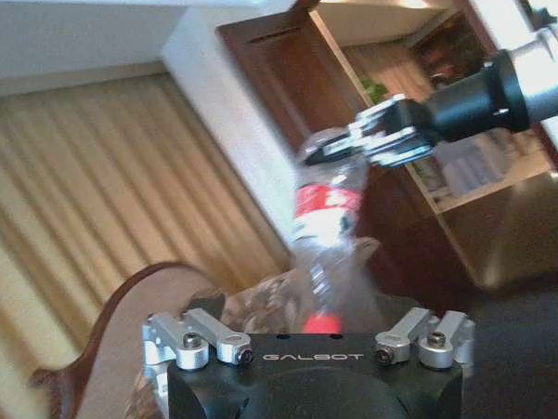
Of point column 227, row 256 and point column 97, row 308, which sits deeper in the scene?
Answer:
point column 227, row 256
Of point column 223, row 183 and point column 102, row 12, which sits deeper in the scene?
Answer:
point column 223, row 183
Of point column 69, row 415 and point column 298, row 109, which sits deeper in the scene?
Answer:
point column 298, row 109
